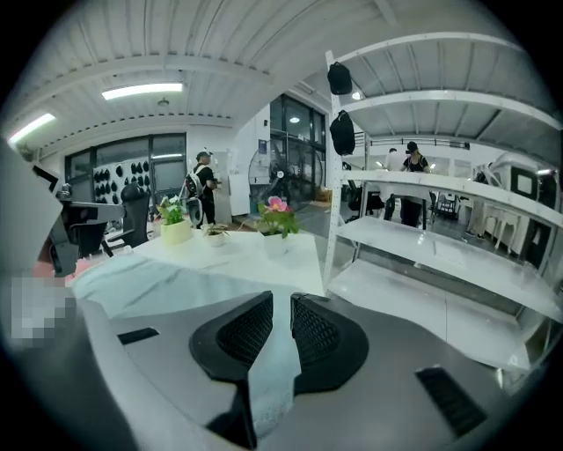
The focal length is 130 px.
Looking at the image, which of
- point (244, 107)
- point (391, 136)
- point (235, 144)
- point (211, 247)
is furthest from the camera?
point (235, 144)

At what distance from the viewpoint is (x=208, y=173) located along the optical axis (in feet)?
6.506

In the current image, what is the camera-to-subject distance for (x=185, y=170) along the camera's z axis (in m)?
2.816

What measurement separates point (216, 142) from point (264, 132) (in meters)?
1.542

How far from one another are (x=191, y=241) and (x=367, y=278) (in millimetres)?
1307

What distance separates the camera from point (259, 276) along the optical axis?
279 millimetres

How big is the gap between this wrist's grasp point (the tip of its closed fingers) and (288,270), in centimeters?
19.5

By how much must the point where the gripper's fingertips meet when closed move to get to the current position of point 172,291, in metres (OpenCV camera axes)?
(-0.217, 0.075, 0.104)

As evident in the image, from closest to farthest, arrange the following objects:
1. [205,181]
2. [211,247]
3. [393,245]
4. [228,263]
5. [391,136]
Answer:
[228,263], [211,247], [393,245], [391,136], [205,181]

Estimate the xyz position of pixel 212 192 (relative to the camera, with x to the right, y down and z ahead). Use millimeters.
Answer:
(-1244, -639, 2165)

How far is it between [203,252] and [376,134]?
149.1cm

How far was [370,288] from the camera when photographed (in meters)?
0.916

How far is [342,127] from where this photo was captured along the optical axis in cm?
59.0

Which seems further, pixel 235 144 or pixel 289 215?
pixel 235 144

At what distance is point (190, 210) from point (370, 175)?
8.017 feet

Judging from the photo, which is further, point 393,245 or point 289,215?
point 393,245

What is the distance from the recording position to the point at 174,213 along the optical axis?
0.416 metres

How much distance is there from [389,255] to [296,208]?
1.063 m

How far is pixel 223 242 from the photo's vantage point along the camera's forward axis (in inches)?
16.83

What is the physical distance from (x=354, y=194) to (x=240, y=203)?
8.317ft

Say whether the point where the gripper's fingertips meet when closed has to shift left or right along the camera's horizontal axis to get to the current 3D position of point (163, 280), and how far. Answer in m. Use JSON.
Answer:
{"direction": "left", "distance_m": 0.270}

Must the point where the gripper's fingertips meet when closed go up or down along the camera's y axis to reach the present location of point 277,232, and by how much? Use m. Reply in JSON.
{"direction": "up", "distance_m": 0.044}

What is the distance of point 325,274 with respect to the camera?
40.28 inches

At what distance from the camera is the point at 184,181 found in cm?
285.0

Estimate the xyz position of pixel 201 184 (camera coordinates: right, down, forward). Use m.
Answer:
(-1.331, -0.725, 1.946)

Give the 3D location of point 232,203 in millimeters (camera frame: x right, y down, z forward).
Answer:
(-1213, -597, 3102)
